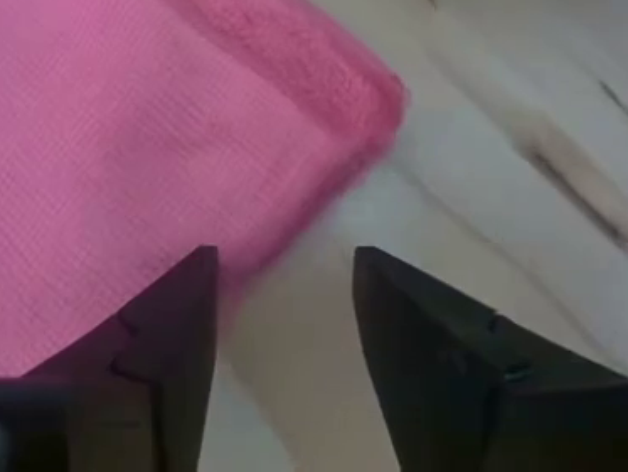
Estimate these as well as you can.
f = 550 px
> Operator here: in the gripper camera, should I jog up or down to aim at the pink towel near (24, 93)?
Up.
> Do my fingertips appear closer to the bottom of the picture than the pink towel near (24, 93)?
Yes.
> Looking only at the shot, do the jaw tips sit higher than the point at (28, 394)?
Yes.
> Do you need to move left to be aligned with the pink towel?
Yes.
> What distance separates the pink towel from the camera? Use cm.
13.0 cm.
